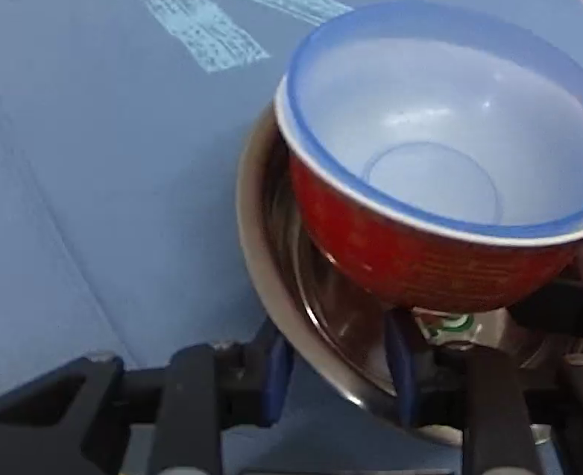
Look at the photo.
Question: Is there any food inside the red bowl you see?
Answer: No, it looks empty.

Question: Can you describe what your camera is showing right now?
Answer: A red bowl with a pale bluish-white inside is tilted in a shiny metal basin on a blue surface. My dark gripper parts reach in along the bottom of the view, and some pale, streaky strips show near the top.

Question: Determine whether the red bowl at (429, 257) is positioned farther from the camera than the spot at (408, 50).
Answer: no

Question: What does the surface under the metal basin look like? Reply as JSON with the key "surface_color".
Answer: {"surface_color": "blue"}

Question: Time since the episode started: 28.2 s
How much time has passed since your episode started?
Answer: 28.2 s

